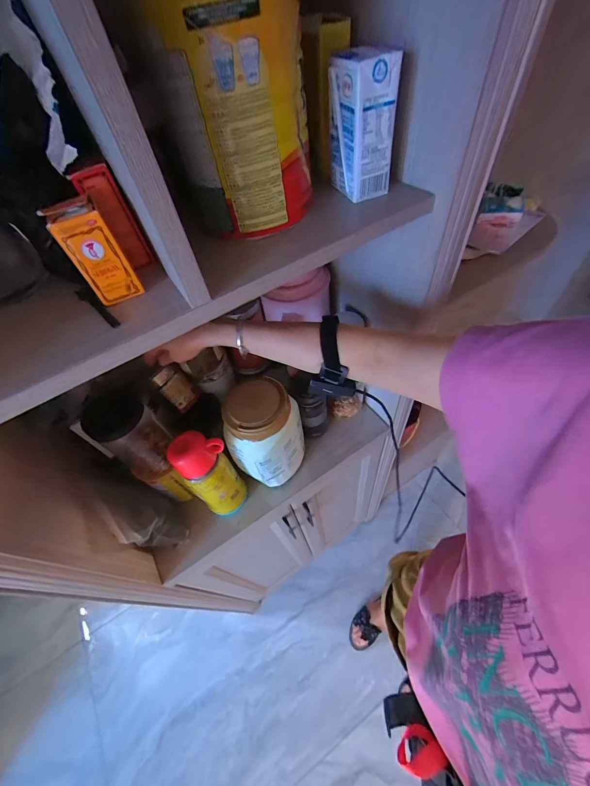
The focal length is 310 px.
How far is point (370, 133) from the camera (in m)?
0.29
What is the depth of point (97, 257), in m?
0.24
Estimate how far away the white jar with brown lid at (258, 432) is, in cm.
56.2
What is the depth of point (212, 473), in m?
0.50
